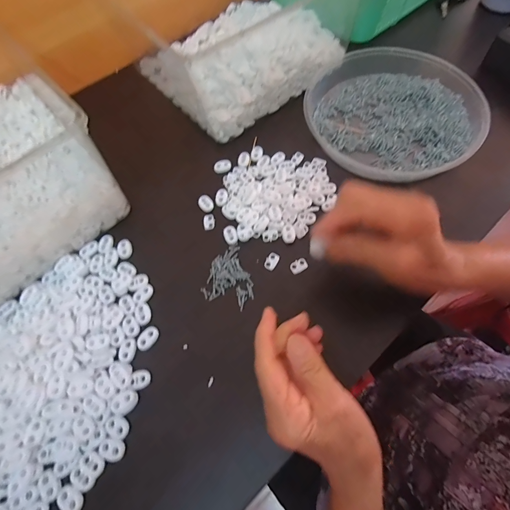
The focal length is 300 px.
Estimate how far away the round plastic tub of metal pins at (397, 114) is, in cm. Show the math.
Endpoints: (303, 114), (491, 114)
Real size ≈ 25.9 cm
Size in pixels = 491 − 303 = 188 px
Depth = focal length × real size ÷ size in pixels = 300 × 25.9 ÷ 188 = 41.3 cm
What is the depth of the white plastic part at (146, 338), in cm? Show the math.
Endpoints: (156, 327), (138, 349)
Real size ≈ 2.8 cm
Size in pixels = √((156 − 138)² + (349 − 327)²) = 28 px
Depth = focal length × real size ÷ size in pixels = 300 × 2.8 ÷ 28 = 30.0 cm
